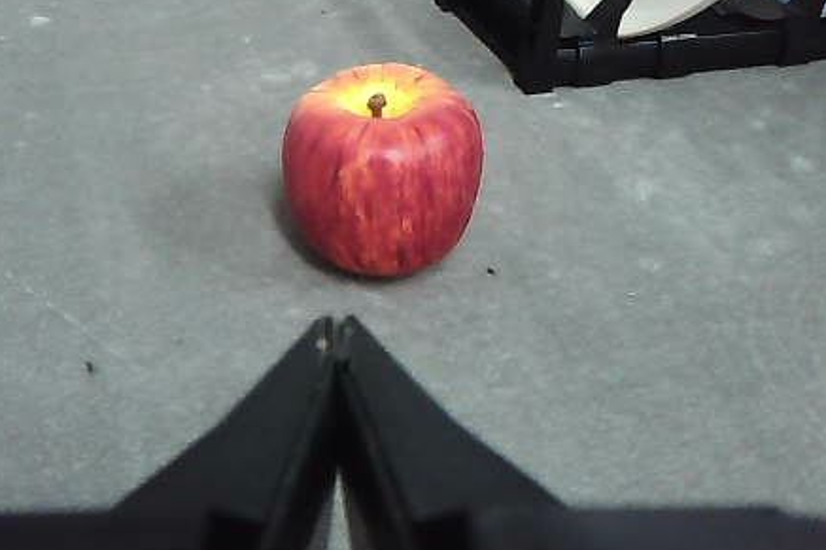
### How wide is the apple, for grasping purposes? Answer in millimeters. No need to be exact.
About 69 mm.

### what is distance of the apple to the camera
Answer in millimeters. No need to be exact.
About 277 mm.

